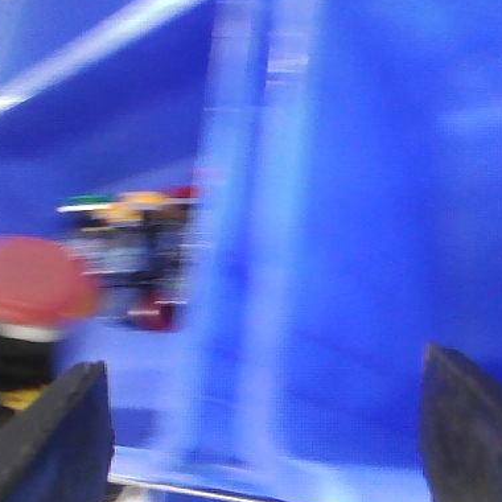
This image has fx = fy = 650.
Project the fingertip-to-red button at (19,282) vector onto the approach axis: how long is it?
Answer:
Estimated 7.9 cm.
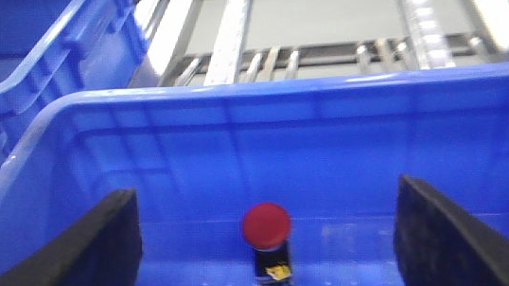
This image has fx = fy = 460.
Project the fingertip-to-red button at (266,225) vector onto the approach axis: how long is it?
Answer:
Estimated 18.7 cm.
